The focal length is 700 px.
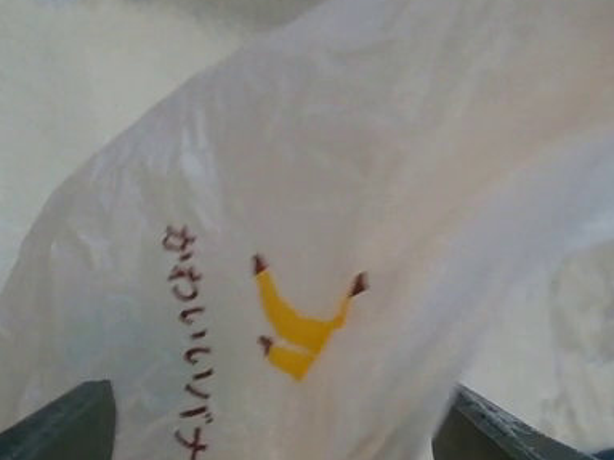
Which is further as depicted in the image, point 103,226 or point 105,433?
point 103,226

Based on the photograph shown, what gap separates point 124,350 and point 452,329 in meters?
0.081

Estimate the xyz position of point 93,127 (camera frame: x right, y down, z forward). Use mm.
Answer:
(-119, -57, 388)

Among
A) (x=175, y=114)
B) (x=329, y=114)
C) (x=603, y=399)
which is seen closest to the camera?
(x=329, y=114)

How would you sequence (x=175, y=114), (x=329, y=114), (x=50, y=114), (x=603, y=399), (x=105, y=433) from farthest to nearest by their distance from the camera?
(x=603, y=399)
(x=50, y=114)
(x=175, y=114)
(x=329, y=114)
(x=105, y=433)

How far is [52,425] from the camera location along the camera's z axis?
10.7 centimetres

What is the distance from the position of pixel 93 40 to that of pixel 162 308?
0.294 m

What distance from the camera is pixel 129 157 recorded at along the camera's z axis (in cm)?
17.9

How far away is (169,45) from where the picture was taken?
1.461ft

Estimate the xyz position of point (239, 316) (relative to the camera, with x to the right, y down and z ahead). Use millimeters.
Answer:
(-16, 20, 160)

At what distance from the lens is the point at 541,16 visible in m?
0.131

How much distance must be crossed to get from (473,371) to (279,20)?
0.284 meters

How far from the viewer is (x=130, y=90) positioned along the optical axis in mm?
414

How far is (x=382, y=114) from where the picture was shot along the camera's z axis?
0.147m

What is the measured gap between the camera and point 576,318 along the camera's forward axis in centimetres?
56.1

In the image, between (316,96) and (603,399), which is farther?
(603,399)

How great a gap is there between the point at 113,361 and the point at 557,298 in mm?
462

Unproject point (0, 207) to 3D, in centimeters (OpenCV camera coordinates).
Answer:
(-15.1, -1.1, 33.9)

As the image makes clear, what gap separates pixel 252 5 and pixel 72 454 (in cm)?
43.8

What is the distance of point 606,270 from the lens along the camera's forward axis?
0.619m

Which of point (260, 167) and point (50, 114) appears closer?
point (260, 167)

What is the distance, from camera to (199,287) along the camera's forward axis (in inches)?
6.46

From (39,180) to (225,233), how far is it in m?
0.228
